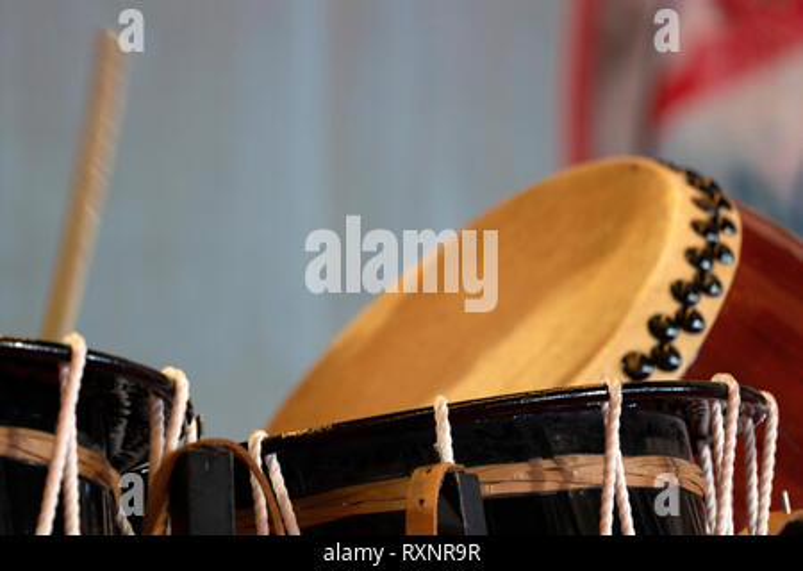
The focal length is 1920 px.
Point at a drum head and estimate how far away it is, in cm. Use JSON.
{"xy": [541, 306], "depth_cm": 155.4}
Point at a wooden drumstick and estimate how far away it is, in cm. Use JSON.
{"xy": [88, 184], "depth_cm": 177.5}
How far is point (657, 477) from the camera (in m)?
1.107
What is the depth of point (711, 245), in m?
1.395
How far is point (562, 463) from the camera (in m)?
1.084
